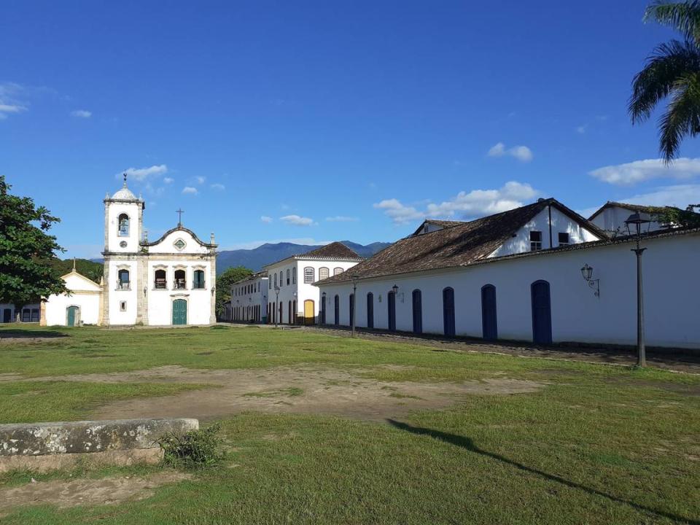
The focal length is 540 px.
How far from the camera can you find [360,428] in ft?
19.7

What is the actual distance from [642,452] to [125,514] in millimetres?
4449

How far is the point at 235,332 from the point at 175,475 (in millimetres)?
25937

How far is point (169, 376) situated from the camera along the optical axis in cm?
1089

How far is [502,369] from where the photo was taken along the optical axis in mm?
11789

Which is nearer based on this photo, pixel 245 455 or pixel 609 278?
pixel 245 455

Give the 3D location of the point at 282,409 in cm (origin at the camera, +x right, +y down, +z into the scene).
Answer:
(-90, 197, 725)

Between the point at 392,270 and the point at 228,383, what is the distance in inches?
798

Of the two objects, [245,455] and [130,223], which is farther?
[130,223]

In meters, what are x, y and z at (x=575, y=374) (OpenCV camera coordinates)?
(4.53, 2.25, 10.87)

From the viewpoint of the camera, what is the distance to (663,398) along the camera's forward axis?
794cm

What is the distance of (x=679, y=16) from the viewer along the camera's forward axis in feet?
50.2

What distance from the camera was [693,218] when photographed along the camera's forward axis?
17.2 m

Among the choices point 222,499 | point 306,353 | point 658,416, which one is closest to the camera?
point 222,499

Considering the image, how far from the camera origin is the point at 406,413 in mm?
6914

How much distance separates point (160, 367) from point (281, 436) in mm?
7909

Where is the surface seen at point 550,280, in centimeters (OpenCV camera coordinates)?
(699, 62, 1888)

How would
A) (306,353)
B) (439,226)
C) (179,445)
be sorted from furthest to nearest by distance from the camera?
1. (439,226)
2. (306,353)
3. (179,445)

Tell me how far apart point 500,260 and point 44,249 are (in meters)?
17.7

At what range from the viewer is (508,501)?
151 inches

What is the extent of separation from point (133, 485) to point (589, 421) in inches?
193

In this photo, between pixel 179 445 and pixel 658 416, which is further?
pixel 658 416

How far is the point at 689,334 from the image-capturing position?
14172 mm
